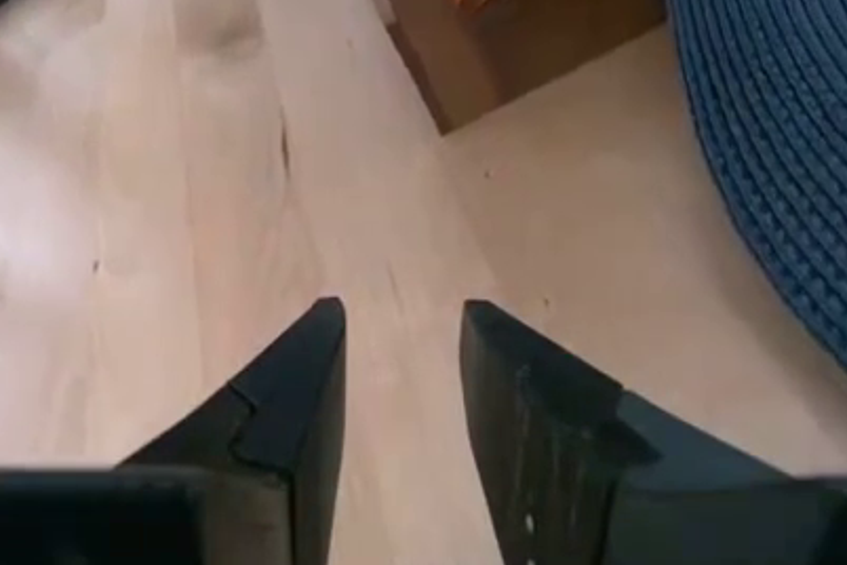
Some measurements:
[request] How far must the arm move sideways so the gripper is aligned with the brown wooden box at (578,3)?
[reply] 57 mm to the right
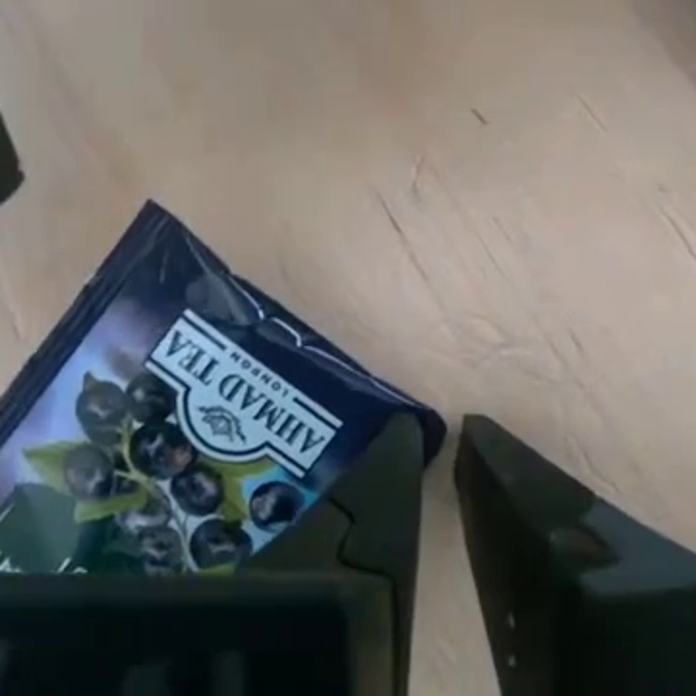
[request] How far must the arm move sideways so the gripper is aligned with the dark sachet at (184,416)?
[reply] 41 mm to the left
